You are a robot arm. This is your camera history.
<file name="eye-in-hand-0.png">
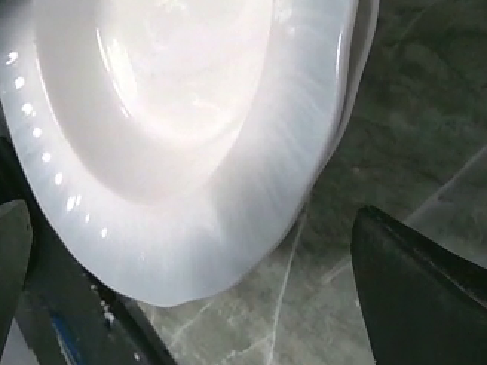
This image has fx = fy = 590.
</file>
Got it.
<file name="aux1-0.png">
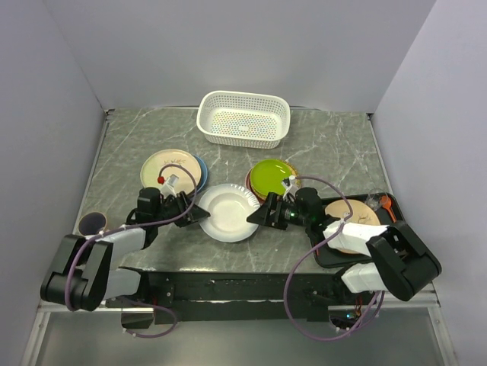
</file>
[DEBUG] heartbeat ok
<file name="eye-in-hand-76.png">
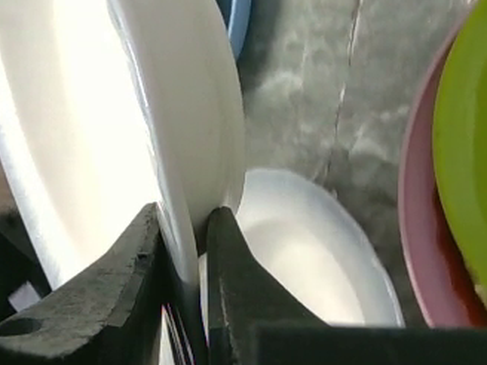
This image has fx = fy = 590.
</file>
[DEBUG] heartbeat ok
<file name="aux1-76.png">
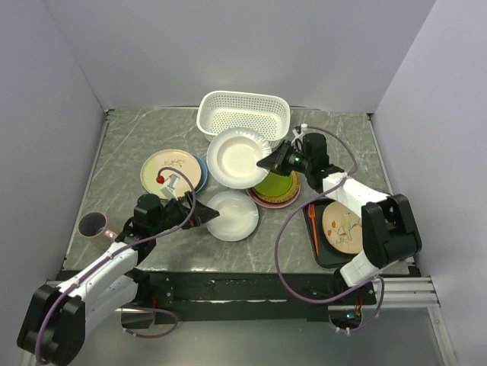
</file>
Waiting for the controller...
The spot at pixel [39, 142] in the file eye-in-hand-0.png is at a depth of 242 millimeters.
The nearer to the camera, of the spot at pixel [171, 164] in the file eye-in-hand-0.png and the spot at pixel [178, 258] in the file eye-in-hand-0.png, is the spot at pixel [178, 258] in the file eye-in-hand-0.png.
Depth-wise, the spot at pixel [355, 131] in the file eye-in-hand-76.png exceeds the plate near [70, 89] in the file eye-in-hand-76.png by 70 millimeters.
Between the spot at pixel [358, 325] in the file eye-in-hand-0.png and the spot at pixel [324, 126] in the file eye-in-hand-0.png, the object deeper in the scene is the spot at pixel [358, 325] in the file eye-in-hand-0.png.
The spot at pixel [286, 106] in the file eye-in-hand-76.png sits 358 millimeters from the camera.
